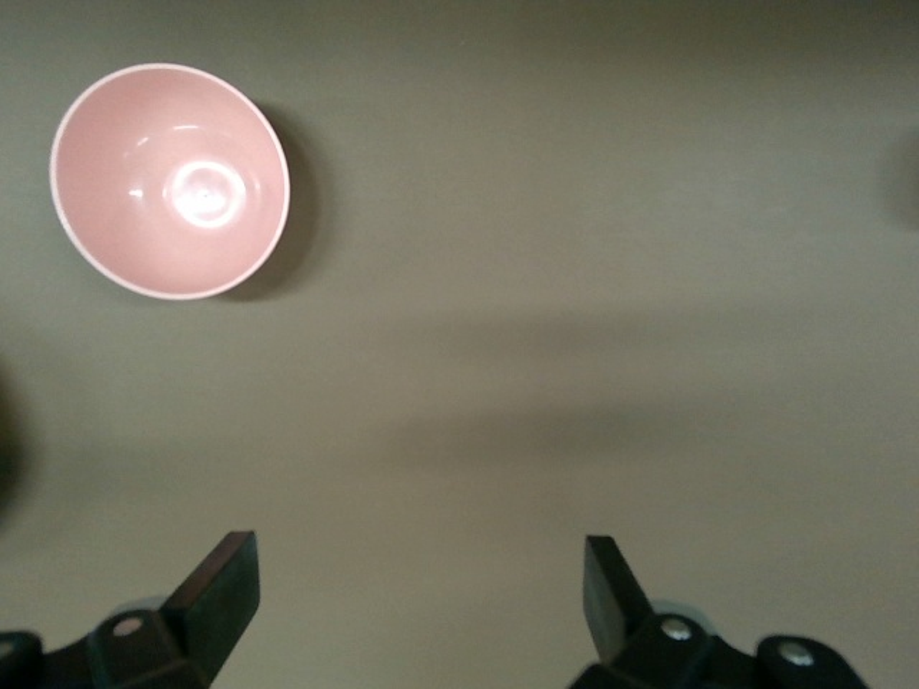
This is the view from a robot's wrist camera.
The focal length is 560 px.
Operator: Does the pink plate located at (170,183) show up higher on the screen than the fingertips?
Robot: Yes
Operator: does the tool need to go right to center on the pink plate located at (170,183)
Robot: No
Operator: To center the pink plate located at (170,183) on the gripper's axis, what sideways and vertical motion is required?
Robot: Left 18.1 centimeters / up 14.4 centimeters
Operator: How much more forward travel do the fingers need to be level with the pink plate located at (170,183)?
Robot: 22.0 centimeters
